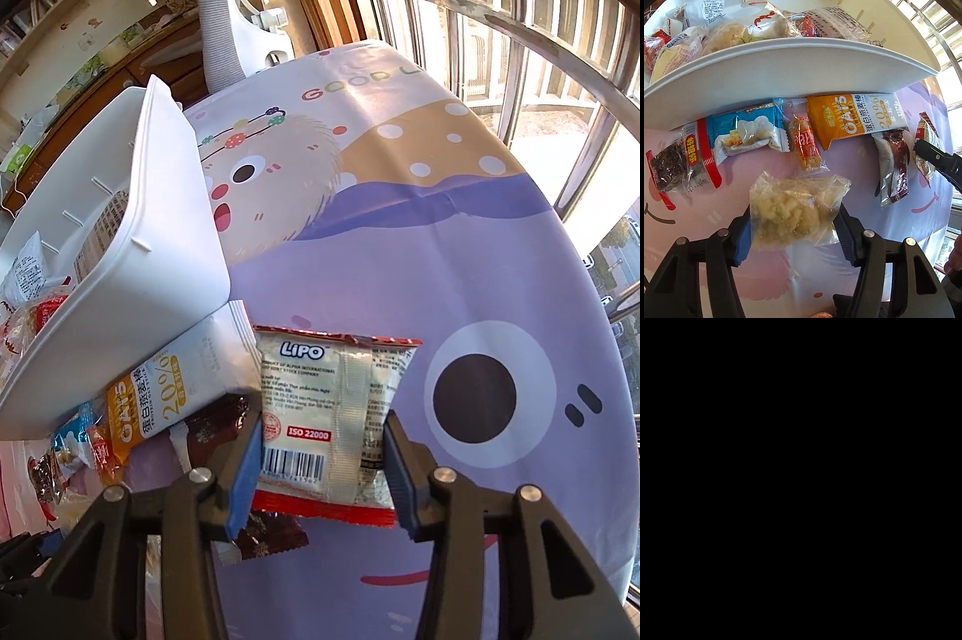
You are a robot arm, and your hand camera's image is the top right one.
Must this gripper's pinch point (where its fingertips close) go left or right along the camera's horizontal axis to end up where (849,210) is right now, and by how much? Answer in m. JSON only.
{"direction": "right", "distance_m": 0.058}

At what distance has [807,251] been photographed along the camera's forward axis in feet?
0.46

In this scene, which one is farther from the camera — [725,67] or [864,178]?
[864,178]

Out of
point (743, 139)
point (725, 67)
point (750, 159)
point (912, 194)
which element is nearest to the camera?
point (725, 67)

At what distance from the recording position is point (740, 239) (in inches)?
2.75

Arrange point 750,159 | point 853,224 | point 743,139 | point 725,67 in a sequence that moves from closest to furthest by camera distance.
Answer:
point 725,67
point 853,224
point 743,139
point 750,159

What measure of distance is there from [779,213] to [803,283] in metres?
0.12

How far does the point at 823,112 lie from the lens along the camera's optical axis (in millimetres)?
130

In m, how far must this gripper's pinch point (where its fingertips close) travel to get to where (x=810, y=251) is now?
0.06

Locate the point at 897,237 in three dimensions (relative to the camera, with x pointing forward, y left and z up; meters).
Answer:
(0.158, -0.132, -0.106)

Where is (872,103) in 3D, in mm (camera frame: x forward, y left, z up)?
(139, -73, 58)

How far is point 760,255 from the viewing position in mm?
132

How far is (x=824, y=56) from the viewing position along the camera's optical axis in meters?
0.07

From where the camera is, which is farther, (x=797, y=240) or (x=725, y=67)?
(x=797, y=240)

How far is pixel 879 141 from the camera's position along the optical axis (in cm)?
13.8

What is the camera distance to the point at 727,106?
117 mm

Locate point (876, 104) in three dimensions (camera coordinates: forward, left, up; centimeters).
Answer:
(13.9, -7.8, 5.8)

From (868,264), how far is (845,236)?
31 millimetres

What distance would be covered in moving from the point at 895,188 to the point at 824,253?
105 mm

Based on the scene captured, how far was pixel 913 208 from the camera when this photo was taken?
0.536 ft

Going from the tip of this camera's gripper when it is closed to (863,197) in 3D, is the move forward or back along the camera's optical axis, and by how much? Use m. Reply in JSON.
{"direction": "forward", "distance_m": 0.022}

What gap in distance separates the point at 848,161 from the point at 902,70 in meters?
0.10

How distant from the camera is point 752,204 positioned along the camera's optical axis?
0.314 feet

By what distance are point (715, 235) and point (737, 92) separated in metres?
0.10

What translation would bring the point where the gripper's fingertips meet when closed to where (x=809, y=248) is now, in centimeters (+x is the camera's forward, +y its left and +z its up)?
(1.1, -1.6, -5.5)

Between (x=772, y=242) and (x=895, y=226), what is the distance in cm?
15.9

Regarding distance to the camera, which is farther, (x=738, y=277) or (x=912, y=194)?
(x=912, y=194)
